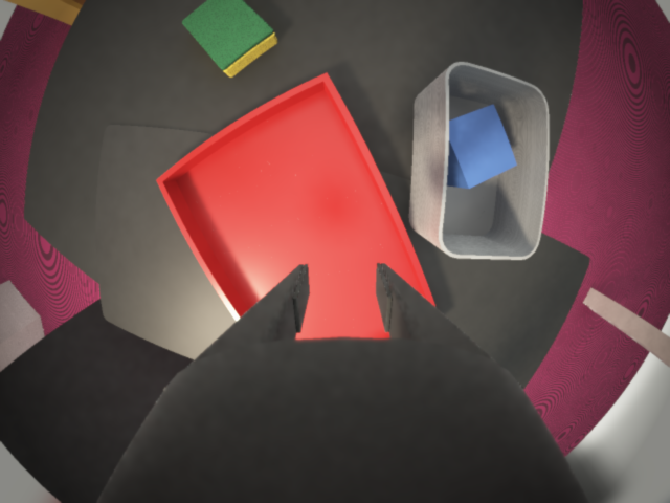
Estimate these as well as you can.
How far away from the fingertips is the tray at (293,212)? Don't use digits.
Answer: twelve centimetres
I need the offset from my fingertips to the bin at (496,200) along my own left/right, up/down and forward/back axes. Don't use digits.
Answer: sixteen centimetres to the right, three centimetres up, twelve centimetres forward
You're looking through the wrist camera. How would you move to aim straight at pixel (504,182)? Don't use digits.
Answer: seventeen centimetres to the right, five centimetres up
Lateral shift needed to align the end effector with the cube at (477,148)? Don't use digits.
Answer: eleven centimetres to the right
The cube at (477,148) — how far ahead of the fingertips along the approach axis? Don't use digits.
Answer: seven centimetres
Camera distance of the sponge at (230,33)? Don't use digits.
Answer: eighteen centimetres
